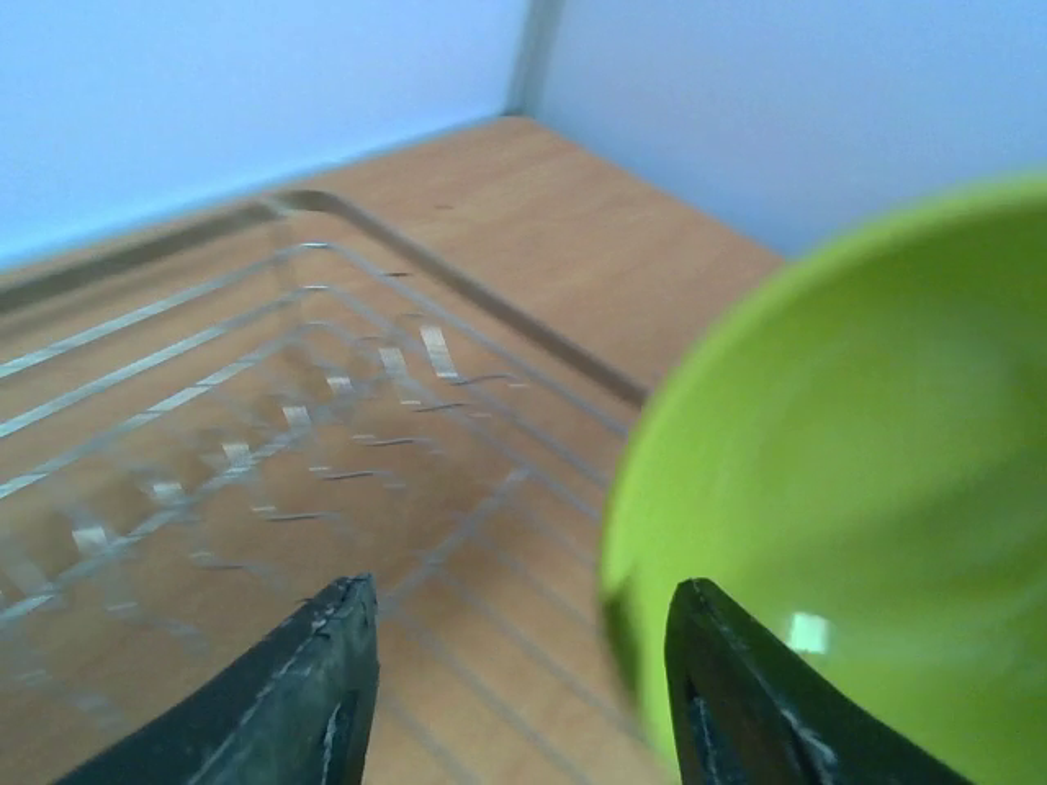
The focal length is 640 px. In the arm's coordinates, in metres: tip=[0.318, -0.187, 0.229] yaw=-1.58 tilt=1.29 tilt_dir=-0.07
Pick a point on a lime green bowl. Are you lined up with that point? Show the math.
Lime green bowl: at (838, 462)
Where the gripper would land if it went straight down: below the image
Gap right in the image ≈ 0.061 m
Gap up in the image ≈ 0.035 m
Image right, in the arm's axes = (cos(yaw), sin(yaw)) = (cos(-1.58), sin(-1.58)) = (-0.009, -1.000)
Image up, in the arm's axes = (-sin(yaw), cos(yaw)) = (1.000, -0.009)
Move = gap right × image right + gap up × image up = 0.061 × (-0.009, -1.000) + 0.035 × (1.000, -0.009) = (0.034, -0.061) m
New position = tip + move = (0.318, -0.187) + (0.034, -0.061) = (0.352, -0.248) m
Distance to move = √(0.034² + (-0.061)²) = 0.070 m
Lined up (within 0.02 m)? 0.070 ≥ 0.02, so no
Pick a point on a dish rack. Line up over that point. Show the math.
Dish rack: at (256, 412)
Where the gripper would land if it went straight down: below the image
Gap right in the image ≈ -0.120 m
Gap up in the image ≈ 0.226 m
Image right, in the arm's axes = (cos(yaw), sin(yaw)) = (cos(-1.58), sin(-1.58)) = (-0.009, -1.000)
Image up, in the arm's axes = (-sin(yaw), cos(yaw)) = (1.000, -0.009)
Move = gap right × image right + gap up × image up = -0.120 × (-0.009, -1.000) + 0.226 × (1.000, -0.009) = (0.227, 0.118) m
New position = tip + move = (0.318, -0.187) + (0.227, 0.118) = (0.545, -0.069) m
Distance to move = √(0.227² + 0.118²) = 0.256 m
Lined up to begin with (within 0.02 m)? 0.256 ≥ 0.02, so no
